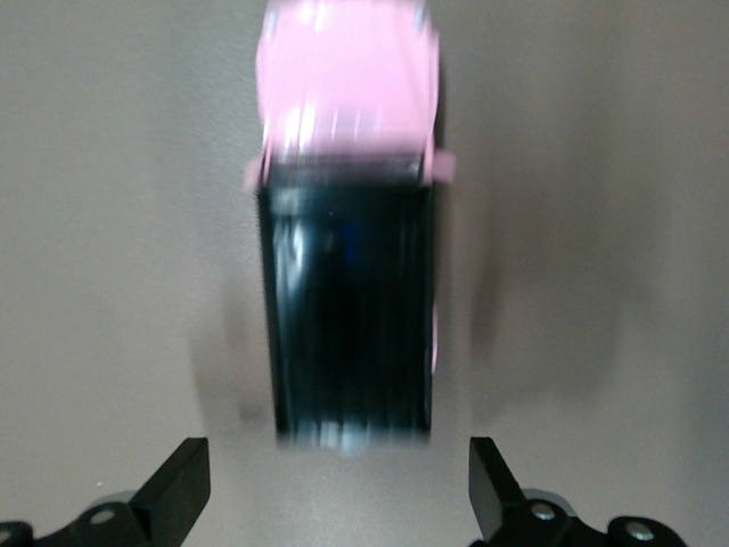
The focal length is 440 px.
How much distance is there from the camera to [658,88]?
14.4 centimetres

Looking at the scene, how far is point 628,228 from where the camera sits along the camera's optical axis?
0.15m

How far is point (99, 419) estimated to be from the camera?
177mm

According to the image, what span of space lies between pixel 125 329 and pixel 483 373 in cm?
13.8

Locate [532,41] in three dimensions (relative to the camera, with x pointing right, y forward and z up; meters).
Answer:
(0.053, 0.142, 0.077)

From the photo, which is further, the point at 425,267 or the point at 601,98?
the point at 601,98

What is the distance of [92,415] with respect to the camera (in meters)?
0.18

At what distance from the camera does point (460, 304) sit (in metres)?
0.16

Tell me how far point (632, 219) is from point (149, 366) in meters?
0.19

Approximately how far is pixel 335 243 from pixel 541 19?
0.10 meters

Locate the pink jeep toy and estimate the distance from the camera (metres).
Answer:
[347,227], 0.112 metres

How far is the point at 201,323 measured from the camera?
166mm

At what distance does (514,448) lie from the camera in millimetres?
175

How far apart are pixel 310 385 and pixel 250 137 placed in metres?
0.09

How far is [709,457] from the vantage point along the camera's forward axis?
174 millimetres

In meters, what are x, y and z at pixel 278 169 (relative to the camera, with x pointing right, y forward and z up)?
(-0.023, 0.115, 0.028)

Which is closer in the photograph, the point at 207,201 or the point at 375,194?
the point at 375,194

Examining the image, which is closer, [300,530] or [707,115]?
[707,115]
